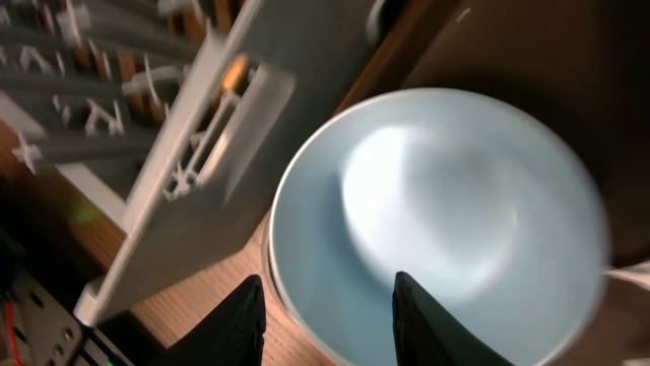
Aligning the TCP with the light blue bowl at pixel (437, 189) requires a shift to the right.
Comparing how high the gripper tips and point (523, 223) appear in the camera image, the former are lower.
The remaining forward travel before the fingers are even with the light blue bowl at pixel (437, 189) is 7.1 centimeters.
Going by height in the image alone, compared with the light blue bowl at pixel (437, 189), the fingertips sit lower.
